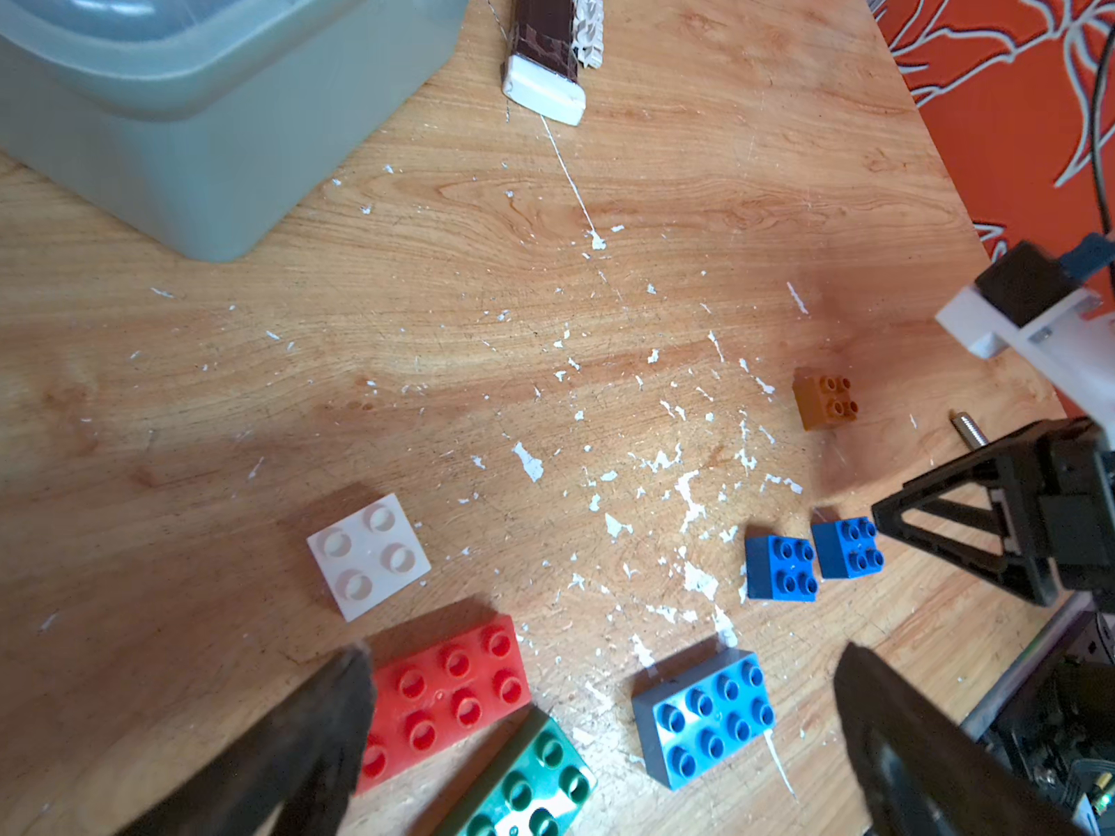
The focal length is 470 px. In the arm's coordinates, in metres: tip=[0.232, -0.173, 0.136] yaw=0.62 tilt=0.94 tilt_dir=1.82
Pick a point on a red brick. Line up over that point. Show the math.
Red brick: pixel (445, 699)
Where the gripper would land: (478, 638)
Offset right in the picture: about -0.010 m
Offset up in the picture: about -0.020 m
Picture right, in the arm's axes = (cos(yaw), sin(yaw)) = (cos(0.62), sin(0.62)) = (0.814, 0.581)
Picture up, in the arm's axes = (-sin(yaw), cos(yaw)) = (-0.581, 0.814)
Move = offset right * picture right + offset up * picture up = -0.010 * (0.814, 0.581) + (-0.020) * (-0.581, 0.814) = (0.003, -0.022) m
New position = tip + move = (0.232, -0.173) + (0.003, -0.022) = (0.235, -0.195) m
Distance to move = sqrt(0.003^2 + (-0.022)^2) = 0.022 m
Lined up before moving (within 0.02 m)? 0.022 >= 0.02, so no
